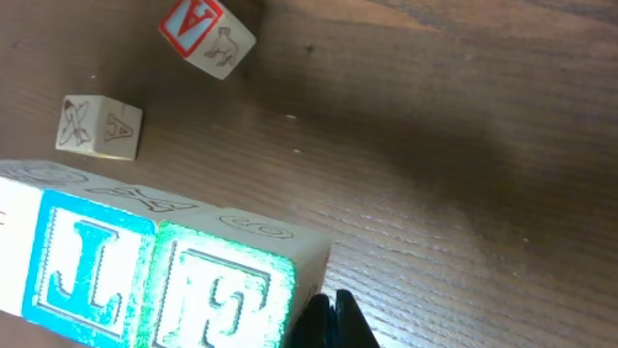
Operator: Do you think point 283,265 or point 241,177 is closer to the camera?
Robot: Point 283,265
Operator: From the camera, how far is point 206,100 in centimeters?
Robot: 22.0 cm
Operator: So how far away from us is point 607,273 in this picture in centimeters?
Robot: 14.0 cm
Operator: From this vantage point, how far off is point 576,180 in centimeters?
Robot: 14.7 cm
Operator: What is the distance between the camera and point 177,244 in centimeters?
Robot: 8.0 cm
